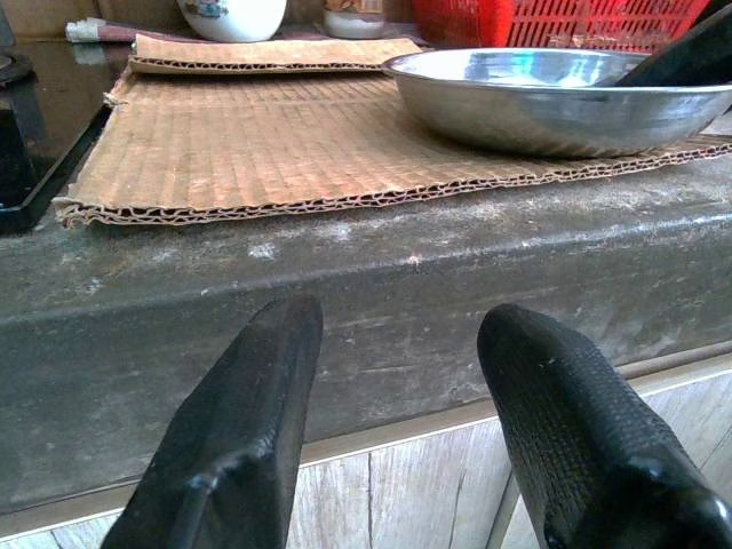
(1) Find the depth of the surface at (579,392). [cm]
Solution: 6.5 centimeters
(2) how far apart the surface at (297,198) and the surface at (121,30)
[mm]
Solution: 468 millimeters
